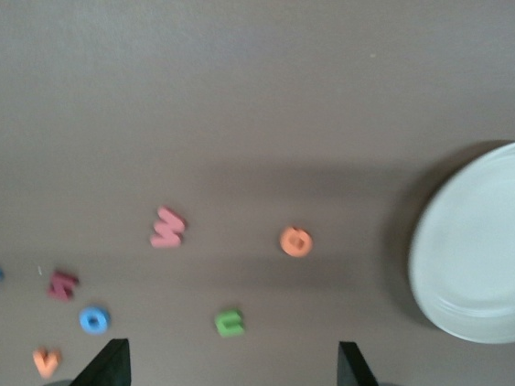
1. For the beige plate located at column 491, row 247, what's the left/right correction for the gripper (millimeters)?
Right: 232 millimeters
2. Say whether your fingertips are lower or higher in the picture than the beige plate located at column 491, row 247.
Lower
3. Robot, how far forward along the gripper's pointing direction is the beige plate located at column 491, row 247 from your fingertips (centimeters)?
16.9 centimeters
